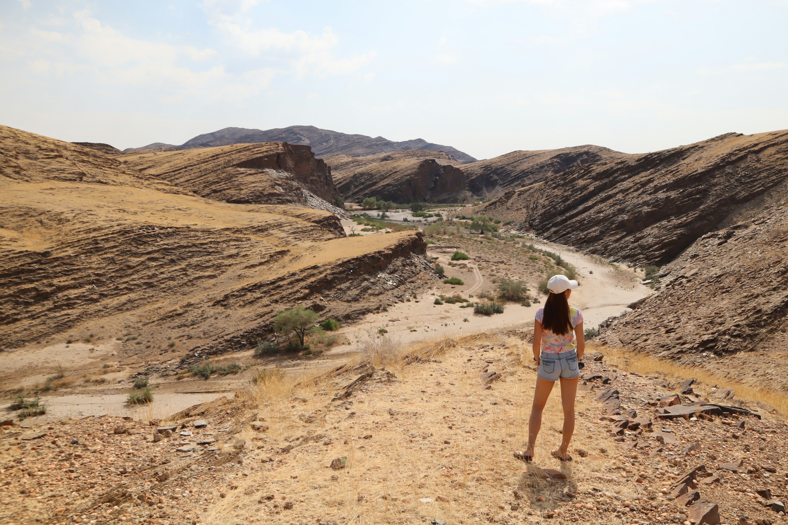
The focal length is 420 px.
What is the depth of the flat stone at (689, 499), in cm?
333.2
